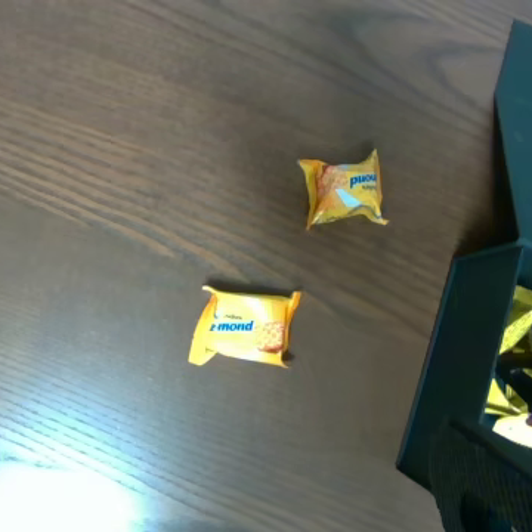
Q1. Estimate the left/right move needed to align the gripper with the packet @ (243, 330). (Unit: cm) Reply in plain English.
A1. The horizontal offset in the image from the tool tip to the packet @ (243, 330) is 2.6 centimeters right.

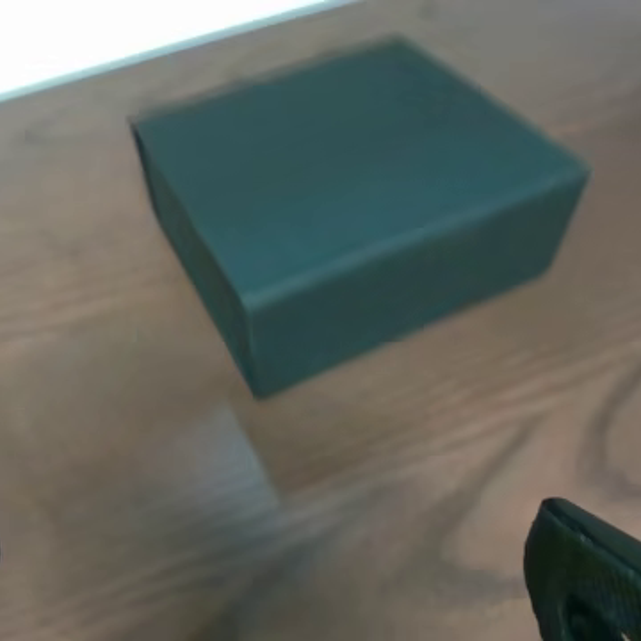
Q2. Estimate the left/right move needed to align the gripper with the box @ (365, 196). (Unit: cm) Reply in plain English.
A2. The horizontal offset in the image from the tool tip to the box @ (365, 196) is 5.5 centimeters right.

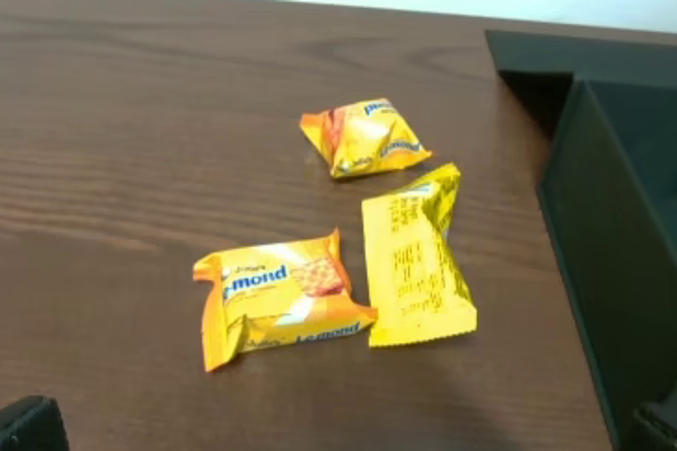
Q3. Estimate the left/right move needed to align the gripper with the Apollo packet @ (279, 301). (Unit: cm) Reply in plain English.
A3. The horizontal offset in the image from the tool tip to the Apollo packet @ (279, 301) is 2.6 centimeters left.

